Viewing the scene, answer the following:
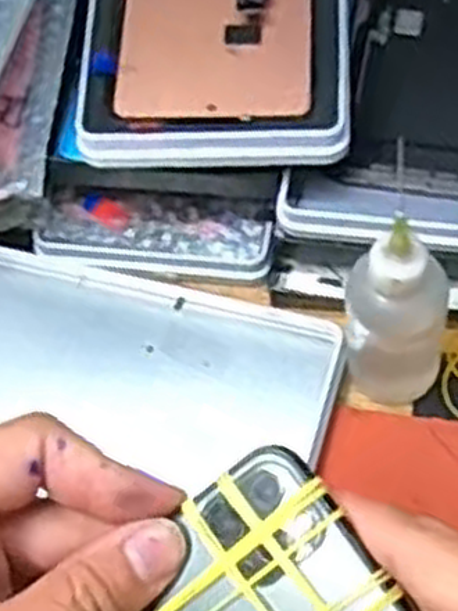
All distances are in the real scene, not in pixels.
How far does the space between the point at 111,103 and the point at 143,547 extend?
18.2cm

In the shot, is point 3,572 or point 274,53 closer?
point 3,572

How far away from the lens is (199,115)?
1.263ft

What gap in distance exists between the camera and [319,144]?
1.240ft

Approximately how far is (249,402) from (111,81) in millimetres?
130

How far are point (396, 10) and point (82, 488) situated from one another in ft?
0.86

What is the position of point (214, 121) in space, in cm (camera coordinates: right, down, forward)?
(-0.5, -6.6, 38.3)

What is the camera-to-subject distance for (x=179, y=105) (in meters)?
0.39

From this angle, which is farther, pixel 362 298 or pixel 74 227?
pixel 74 227

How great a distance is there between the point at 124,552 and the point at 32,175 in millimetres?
186

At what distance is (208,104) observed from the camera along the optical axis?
1.263ft

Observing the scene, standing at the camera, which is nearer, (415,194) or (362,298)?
(362,298)

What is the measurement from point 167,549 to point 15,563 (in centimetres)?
4.3

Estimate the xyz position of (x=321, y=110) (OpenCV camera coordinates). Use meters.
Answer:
(0.034, -0.071, 0.381)

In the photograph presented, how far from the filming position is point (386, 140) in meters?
0.42

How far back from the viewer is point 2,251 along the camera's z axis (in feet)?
1.44

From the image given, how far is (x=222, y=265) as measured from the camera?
425mm

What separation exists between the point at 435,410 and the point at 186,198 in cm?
13.5

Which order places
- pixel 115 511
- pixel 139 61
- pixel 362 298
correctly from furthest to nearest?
pixel 139 61
pixel 362 298
pixel 115 511

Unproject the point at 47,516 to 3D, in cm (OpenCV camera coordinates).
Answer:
(-5.1, 6.0, 29.0)

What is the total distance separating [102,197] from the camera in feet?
1.45

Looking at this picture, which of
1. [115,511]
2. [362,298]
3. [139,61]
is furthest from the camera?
[139,61]

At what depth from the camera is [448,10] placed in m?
0.44
